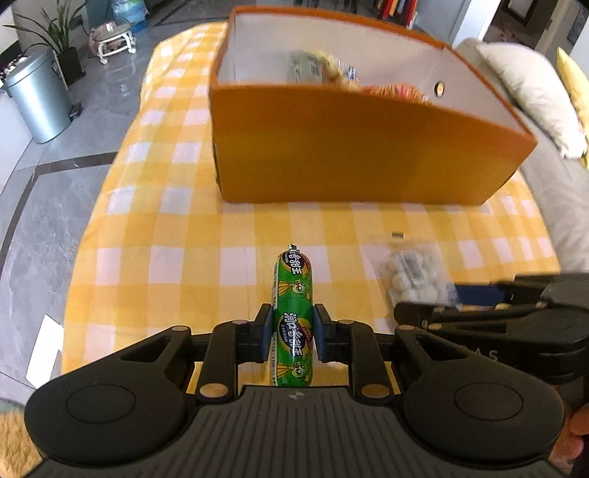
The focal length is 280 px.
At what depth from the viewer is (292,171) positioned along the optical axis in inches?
7.98

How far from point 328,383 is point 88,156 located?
1.030m

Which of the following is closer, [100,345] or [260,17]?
[100,345]

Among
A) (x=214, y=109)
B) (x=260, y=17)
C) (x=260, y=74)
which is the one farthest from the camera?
(x=260, y=74)

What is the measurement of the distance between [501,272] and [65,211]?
40.55 inches

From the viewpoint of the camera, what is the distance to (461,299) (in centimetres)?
18.6

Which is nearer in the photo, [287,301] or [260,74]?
[287,301]

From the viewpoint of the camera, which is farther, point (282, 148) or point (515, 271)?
point (515, 271)

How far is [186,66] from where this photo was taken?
0.338 meters

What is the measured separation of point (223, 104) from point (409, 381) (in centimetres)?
16.2

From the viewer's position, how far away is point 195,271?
19.7cm

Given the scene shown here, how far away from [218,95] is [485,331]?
0.184 metres

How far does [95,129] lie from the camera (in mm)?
801

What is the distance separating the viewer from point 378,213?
0.245 meters

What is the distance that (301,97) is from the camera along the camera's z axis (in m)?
0.144

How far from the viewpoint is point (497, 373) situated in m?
0.055

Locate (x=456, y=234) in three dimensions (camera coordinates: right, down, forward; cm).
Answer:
(16.4, -1.2, 24.8)

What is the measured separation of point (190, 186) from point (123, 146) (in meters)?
0.118

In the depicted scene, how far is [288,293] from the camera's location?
146 millimetres

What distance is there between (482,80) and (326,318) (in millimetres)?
333

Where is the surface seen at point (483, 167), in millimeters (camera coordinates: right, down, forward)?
(177, -74, 209)

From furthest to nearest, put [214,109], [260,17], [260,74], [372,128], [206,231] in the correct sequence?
[260,74]
[260,17]
[206,231]
[372,128]
[214,109]

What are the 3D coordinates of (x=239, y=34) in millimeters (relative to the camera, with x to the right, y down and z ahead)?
(-68, -255, 253)
